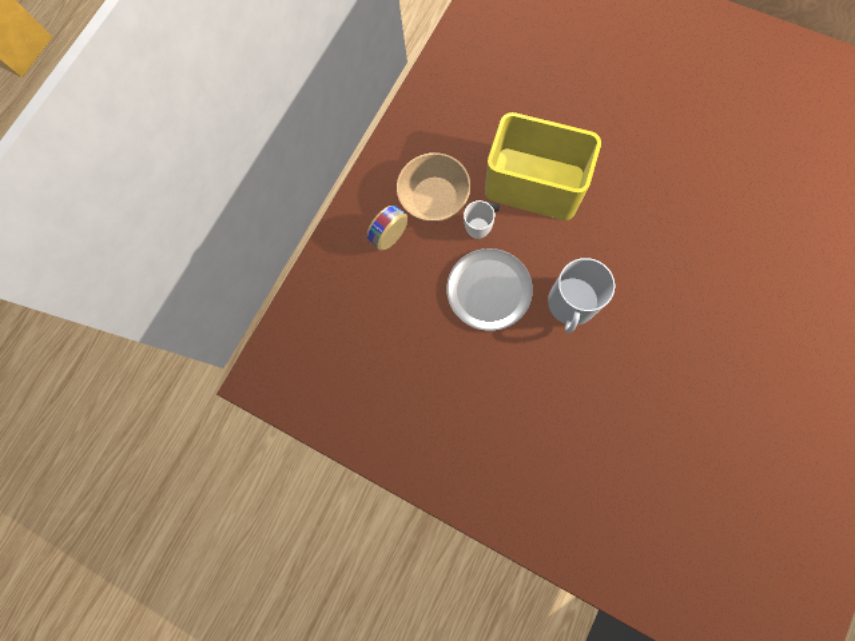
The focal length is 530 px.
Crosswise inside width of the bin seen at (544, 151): 109 mm
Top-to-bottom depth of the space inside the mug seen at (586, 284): 106 mm
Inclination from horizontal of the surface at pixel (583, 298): 0°
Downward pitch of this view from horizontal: 77°
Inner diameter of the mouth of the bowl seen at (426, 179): 135 mm
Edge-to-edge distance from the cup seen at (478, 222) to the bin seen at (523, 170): 37 mm
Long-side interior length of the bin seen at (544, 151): 170 mm
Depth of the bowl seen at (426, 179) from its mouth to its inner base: 46 mm
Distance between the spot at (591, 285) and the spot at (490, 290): 187 mm
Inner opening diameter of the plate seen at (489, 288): 160 mm
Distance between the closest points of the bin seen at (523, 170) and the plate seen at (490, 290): 100 mm
